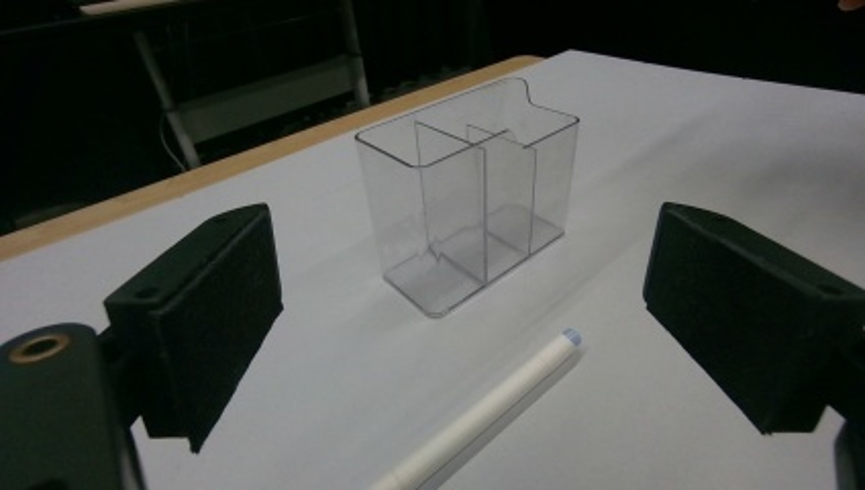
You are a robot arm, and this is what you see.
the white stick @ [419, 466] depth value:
19.6 cm
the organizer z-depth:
22.7 cm
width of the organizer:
13.0 cm
